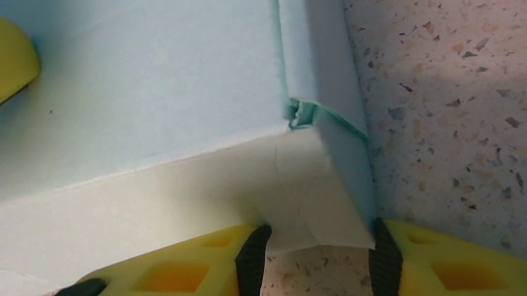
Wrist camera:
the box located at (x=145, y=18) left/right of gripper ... left
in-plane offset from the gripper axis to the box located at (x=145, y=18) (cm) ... left 4.2 / up 4.9
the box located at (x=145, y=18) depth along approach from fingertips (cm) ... 2.3
